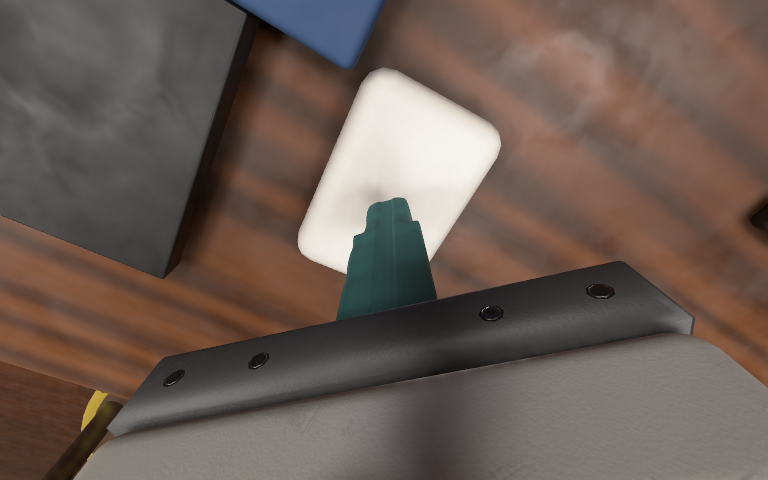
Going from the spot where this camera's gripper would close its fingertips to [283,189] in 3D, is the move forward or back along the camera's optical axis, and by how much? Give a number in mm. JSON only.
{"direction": "forward", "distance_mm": 43}

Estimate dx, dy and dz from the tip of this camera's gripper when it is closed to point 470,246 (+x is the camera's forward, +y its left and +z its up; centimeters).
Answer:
(6.5, -6.0, -1.6)

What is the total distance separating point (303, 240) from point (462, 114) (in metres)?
0.122

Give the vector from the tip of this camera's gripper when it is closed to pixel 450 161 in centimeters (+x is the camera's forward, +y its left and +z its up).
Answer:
(0.5, -3.3, 3.4)

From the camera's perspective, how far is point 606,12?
0.603 ft

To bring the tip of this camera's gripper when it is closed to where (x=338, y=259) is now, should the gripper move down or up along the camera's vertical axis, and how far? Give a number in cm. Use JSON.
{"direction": "down", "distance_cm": 2.4}

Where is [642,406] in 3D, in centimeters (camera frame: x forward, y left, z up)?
(4.3, -3.3, -2.2)

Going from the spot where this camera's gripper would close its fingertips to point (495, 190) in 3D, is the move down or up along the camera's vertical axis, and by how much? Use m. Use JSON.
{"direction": "up", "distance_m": 0.023}

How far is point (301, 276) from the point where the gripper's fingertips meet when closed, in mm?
109

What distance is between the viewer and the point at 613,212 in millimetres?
239

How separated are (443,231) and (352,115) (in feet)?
0.290

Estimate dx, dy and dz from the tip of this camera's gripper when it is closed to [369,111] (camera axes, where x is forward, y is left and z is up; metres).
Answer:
(-0.007, 0.012, 0.057)

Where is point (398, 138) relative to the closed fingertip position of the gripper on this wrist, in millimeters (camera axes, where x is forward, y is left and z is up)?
(-1, -4, 45)

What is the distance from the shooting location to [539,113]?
20.7 centimetres

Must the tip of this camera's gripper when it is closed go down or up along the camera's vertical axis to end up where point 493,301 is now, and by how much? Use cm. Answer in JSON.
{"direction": "down", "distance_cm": 2.4}

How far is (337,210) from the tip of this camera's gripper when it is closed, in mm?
38

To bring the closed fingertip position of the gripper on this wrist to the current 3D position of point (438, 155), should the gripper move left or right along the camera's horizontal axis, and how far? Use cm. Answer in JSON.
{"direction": "right", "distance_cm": 2.6}

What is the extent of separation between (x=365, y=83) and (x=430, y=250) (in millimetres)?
106

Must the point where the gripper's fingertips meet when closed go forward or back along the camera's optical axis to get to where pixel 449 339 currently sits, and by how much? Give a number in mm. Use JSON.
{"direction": "back", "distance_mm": 122}

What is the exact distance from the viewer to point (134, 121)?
0.611 feet
